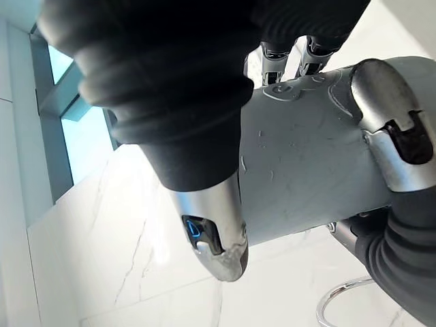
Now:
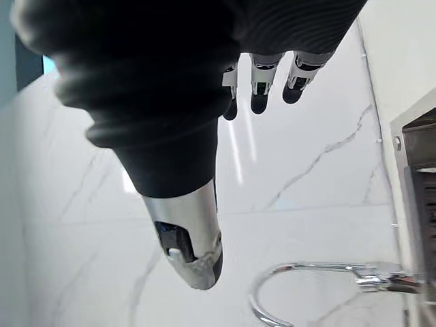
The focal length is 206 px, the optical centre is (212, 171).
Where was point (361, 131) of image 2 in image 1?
hidden
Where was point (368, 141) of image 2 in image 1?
hidden
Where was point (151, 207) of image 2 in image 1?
on the gripper
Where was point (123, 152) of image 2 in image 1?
on the gripper
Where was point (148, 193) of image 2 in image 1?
on the gripper
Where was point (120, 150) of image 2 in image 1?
on the gripper
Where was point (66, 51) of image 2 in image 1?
on the gripper
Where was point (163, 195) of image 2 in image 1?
on the gripper
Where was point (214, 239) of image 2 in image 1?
on the gripper
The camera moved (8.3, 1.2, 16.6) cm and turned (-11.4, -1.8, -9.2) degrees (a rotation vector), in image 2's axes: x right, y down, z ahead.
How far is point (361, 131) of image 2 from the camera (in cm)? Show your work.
Match in image 1: hidden, so can't triangulate
Estimated depth ~ 50.5 cm
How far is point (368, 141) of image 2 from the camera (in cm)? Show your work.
Match in image 1: hidden, so can't triangulate
Estimated depth ~ 50.0 cm
